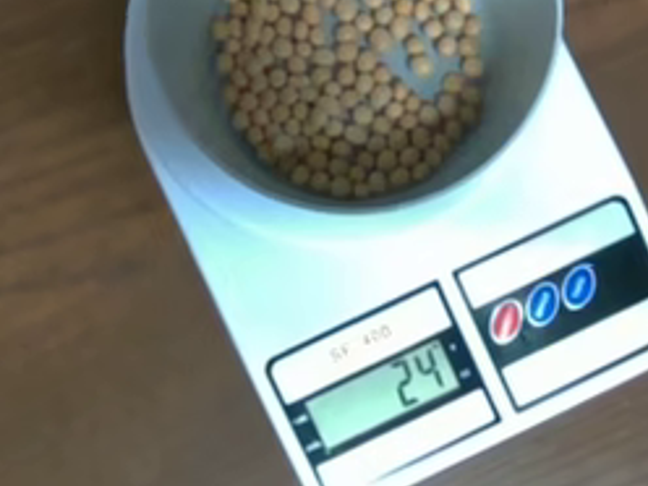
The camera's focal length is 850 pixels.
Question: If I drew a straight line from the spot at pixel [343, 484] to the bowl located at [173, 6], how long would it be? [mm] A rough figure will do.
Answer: 166

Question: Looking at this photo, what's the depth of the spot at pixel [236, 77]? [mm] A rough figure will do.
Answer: 282

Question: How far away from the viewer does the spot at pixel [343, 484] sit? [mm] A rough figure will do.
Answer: 292

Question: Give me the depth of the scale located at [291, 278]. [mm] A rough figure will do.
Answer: 295

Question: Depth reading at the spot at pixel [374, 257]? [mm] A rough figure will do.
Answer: 297

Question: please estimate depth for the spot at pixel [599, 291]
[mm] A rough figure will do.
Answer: 298

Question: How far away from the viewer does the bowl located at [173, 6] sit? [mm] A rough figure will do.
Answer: 263

